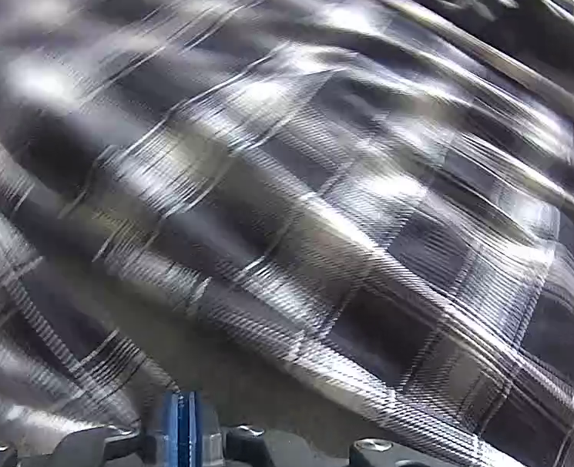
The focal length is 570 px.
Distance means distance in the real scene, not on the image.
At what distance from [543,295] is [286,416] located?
0.126 m

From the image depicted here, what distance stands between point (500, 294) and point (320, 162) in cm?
9.0

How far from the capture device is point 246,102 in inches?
9.72

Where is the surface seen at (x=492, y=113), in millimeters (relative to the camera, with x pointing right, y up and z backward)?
(117, 67, -305)

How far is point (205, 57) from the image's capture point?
26.4 centimetres

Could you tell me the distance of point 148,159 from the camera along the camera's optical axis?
20.7cm

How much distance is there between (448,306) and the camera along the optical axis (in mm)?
205

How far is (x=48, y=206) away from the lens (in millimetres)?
188

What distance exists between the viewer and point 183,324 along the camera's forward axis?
178mm

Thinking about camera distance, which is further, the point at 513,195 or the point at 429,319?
the point at 513,195

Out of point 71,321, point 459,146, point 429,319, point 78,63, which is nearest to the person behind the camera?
point 71,321

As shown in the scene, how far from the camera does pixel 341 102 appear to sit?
0.268 m

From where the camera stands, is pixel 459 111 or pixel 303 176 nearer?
pixel 303 176

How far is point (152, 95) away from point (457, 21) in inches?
9.09

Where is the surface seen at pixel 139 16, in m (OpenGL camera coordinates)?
(-0.073, 0.113, -0.276)

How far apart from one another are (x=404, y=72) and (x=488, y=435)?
0.200 metres

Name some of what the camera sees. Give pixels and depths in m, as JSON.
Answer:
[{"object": "trousers", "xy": [266, 169], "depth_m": 0.222}]

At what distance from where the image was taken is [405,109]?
0.919 ft
